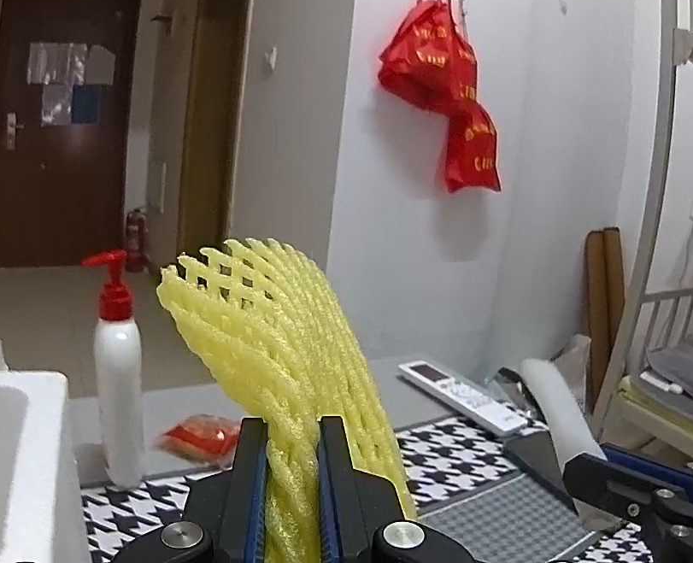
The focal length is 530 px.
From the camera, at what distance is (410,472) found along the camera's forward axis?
0.488m

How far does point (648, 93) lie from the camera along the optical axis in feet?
7.016

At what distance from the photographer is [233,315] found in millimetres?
133

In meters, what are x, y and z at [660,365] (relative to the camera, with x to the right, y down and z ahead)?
(1.021, 0.257, 1.464)

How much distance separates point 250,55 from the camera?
1980 mm

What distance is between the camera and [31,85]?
3022 millimetres

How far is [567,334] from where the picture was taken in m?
2.370

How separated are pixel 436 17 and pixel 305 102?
0.500m

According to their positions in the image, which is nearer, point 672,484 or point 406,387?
point 672,484

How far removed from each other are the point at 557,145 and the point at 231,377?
2127 mm

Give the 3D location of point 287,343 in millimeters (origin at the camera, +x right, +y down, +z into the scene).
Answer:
(-15, 16, 131)

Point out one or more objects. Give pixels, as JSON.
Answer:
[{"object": "yellow foam net sleeve", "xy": [276, 350]}]

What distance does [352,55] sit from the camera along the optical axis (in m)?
1.395

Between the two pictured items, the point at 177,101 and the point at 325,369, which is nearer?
the point at 325,369

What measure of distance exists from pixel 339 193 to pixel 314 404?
4.591 ft

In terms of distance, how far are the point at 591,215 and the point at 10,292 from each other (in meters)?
3.296

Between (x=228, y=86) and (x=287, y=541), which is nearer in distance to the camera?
(x=287, y=541)

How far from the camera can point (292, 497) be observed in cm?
10.7
